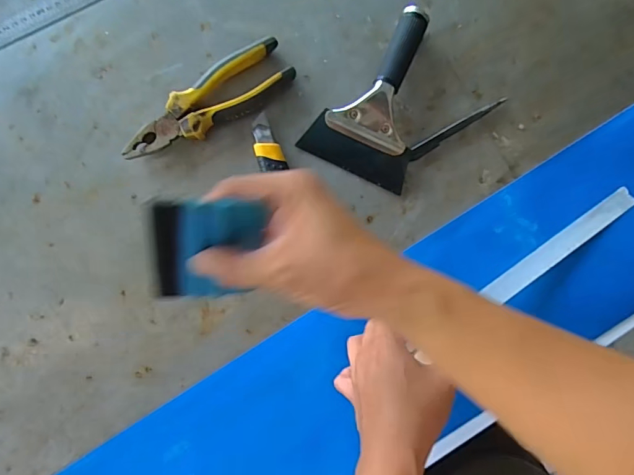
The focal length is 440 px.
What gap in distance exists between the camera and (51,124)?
462 mm

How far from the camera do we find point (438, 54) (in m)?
0.478

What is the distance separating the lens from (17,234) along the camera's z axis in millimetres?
464

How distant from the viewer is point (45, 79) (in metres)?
0.459

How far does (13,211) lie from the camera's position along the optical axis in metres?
0.461

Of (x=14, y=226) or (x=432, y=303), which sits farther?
(x=14, y=226)

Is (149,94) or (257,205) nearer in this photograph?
(257,205)

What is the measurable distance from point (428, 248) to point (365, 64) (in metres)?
0.212

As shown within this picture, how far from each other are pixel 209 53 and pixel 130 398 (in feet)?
1.243

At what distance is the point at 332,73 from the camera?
474mm

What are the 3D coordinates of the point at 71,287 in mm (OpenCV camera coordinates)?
(-264, 54, 473)

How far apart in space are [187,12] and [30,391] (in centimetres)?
43.7

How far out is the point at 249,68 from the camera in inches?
18.24

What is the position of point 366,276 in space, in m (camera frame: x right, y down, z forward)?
(0.029, 0.023, 0.256)

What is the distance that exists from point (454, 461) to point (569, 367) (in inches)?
18.97

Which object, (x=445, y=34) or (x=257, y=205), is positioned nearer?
(x=257, y=205)

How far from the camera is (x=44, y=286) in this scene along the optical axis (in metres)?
0.470

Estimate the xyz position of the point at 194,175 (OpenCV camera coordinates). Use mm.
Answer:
(-131, -66, 472)

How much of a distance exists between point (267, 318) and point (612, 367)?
320 mm

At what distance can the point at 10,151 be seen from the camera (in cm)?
45.7

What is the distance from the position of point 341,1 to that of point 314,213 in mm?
317
